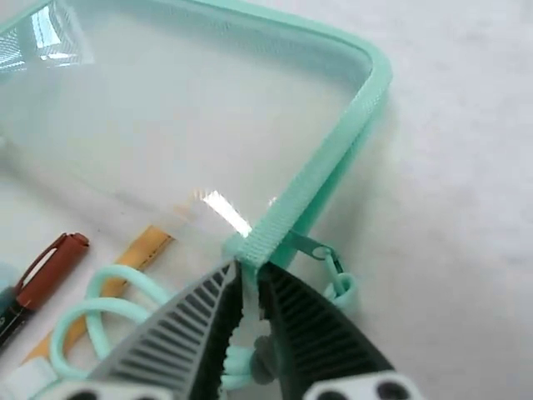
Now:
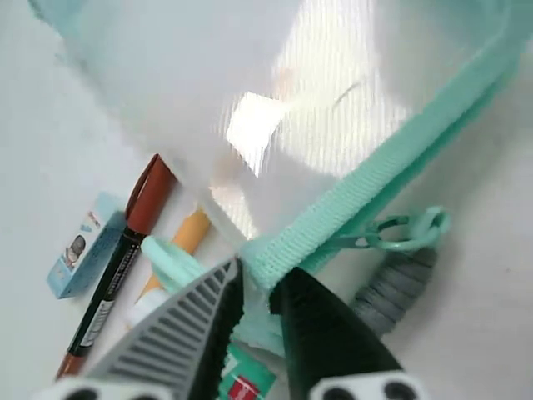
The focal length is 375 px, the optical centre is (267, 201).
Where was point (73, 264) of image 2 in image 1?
out of view
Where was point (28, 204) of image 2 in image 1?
out of view
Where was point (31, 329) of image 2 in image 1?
out of view
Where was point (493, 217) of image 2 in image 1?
hidden
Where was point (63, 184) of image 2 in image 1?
out of view
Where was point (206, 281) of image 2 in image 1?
on the gripper
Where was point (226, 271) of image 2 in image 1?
on the gripper
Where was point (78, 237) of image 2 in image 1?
out of view
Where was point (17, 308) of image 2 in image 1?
out of view
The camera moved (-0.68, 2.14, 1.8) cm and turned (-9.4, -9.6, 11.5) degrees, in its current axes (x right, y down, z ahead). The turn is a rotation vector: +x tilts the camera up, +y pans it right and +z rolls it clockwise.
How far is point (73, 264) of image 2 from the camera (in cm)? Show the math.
Same point in image 1: out of view, so can't triangulate
Estimated depth ≈ 20.5 cm
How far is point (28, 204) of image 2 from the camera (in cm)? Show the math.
Same point in image 1: out of view, so can't triangulate
Estimated depth ≈ 24.8 cm
